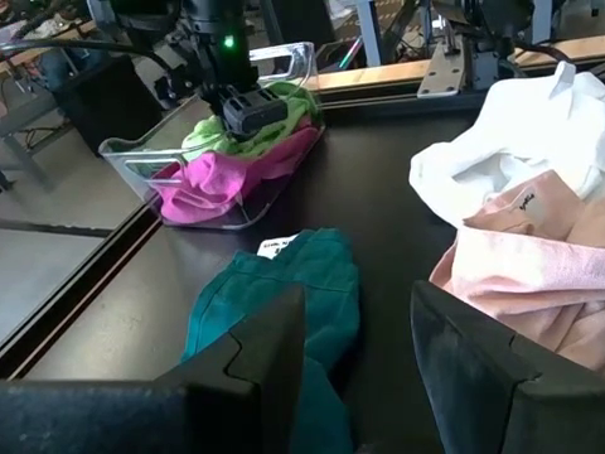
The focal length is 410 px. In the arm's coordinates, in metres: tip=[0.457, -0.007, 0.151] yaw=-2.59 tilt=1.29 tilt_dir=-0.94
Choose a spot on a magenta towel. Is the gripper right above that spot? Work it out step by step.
Magenta towel: at (219, 177)
Spot straight below the gripper: below the picture
Offset right in the picture ~ -0.140 m
Offset up in the picture ~ 0.269 m
Picture right, in the arm's axes = (cos(yaw), sin(yaw)) = (cos(-2.59), sin(-2.59)) = (-0.852, -0.524)
Picture up, in the arm's axes = (-sin(yaw), cos(yaw)) = (0.524, -0.852)
Move = offset right * picture right + offset up * picture up = -0.140 * (-0.852, -0.524) + 0.269 * (0.524, -0.852) = (0.260, -0.156) m
Target = tip + move = (0.457, -0.007) + (0.260, -0.156) = (0.717, -0.163) m
Distance to move = sqrt(0.260**2 + (-0.156)**2) = 0.303 m
Lined up (within 0.02 m)? 0.303 >= 0.02, so no
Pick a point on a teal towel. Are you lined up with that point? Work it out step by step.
Teal towel: at (313, 264)
Spot straight below the gripper: below the picture
Offset right in the picture ~ -0.057 m
Offset up in the picture ~ 0.172 m
Picture right, in the arm's axes = (cos(yaw), sin(yaw)) = (cos(-2.59), sin(-2.59)) = (-0.852, -0.524)
Picture up, in the arm's axes = (-sin(yaw), cos(yaw)) = (0.524, -0.852)
Move = offset right * picture right + offset up * picture up = -0.057 * (-0.852, -0.524) + 0.172 * (0.524, -0.852) = (0.139, -0.117) m
Target = tip + move = (0.457, -0.007) + (0.139, -0.117) = (0.596, -0.124) m
Distance to move = sqrt(0.139**2 + (-0.117)**2) = 0.182 m
Lined up (within 0.02 m)? 0.182 >= 0.02, so no
